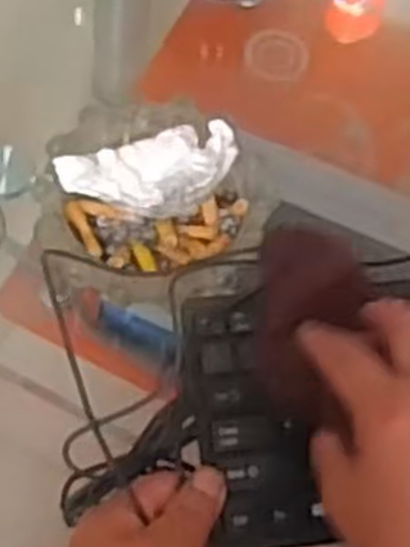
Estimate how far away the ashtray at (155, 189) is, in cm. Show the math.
Endpoints: (41, 199), (275, 201)
Actual size ≈ 13.2 cm
Size in the image = √((275 - 41)² + (201 - 199)²) = 234 px
Focal length ≈ 1010 px
Depth = focal length · actual size / size in the image = 1010 · 13.2 / 234 = 57.0 cm
